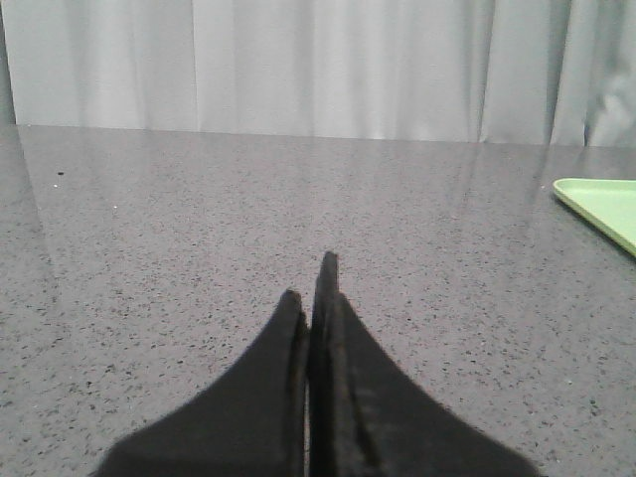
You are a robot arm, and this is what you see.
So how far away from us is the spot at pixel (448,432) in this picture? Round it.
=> About 6 centimeters.
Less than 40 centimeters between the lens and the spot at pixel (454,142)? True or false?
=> False.
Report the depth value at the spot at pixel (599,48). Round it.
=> About 72 centimeters.
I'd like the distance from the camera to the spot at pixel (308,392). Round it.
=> About 10 centimeters.
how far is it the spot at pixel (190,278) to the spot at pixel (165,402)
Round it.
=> About 12 centimeters.
